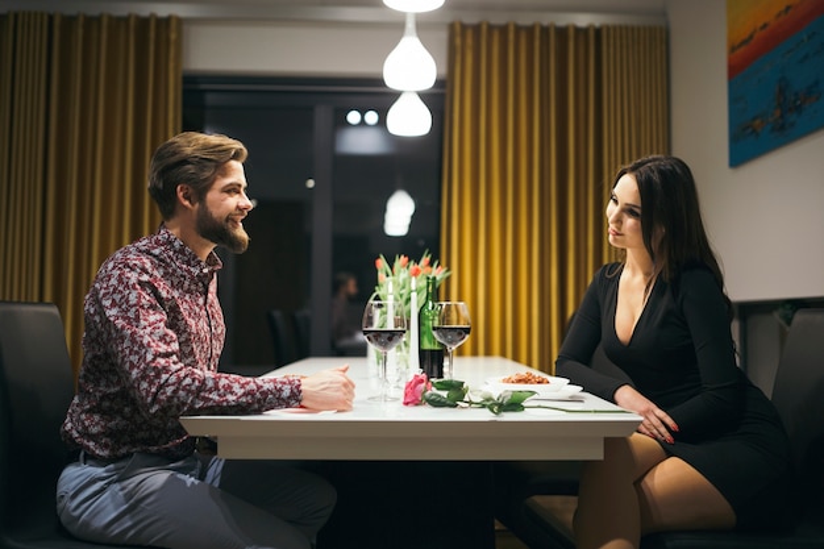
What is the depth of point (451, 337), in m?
1.801
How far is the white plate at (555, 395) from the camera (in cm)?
174.5
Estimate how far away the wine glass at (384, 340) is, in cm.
172.7
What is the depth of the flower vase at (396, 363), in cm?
243.9
